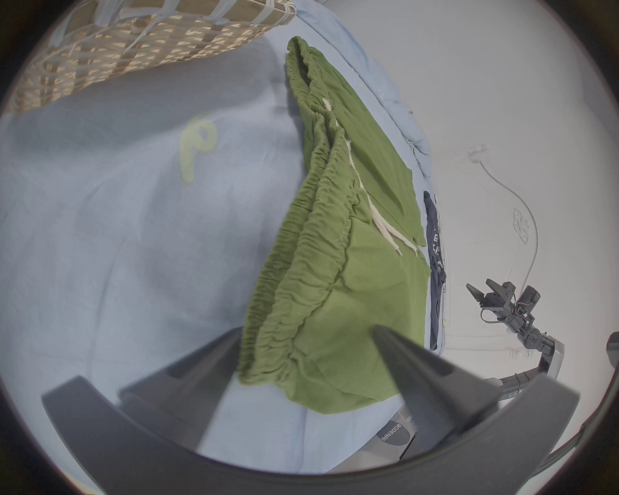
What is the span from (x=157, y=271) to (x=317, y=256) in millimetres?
80

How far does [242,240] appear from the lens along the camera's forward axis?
0.09m

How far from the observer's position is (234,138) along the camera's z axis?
95mm

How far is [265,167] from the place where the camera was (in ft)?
0.36

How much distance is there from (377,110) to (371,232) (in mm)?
508

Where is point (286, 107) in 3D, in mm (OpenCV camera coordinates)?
(-23, -137, 132)

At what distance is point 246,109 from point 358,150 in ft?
0.39

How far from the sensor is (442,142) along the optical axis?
3.583 feet

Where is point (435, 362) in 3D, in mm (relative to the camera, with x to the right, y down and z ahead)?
(57, 52, 55)

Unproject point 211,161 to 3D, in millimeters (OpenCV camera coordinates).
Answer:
(-59, -52, 85)

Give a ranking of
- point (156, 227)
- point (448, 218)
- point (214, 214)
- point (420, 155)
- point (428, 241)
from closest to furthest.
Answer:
point (156, 227) < point (214, 214) < point (428, 241) < point (420, 155) < point (448, 218)

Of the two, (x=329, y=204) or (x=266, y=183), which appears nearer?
(x=329, y=204)

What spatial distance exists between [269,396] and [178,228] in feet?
0.39

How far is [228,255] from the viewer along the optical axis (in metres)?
0.09

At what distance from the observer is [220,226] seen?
8.6cm

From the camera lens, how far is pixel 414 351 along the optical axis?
0.220ft

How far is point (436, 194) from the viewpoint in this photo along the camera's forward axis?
1021mm

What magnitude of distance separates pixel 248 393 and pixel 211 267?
0.268 ft

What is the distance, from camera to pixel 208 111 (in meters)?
0.08

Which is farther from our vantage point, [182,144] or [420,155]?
[420,155]

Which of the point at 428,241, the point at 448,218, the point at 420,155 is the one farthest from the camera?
the point at 448,218

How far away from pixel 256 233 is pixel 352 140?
0.454 ft

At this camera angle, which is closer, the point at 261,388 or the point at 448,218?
the point at 261,388
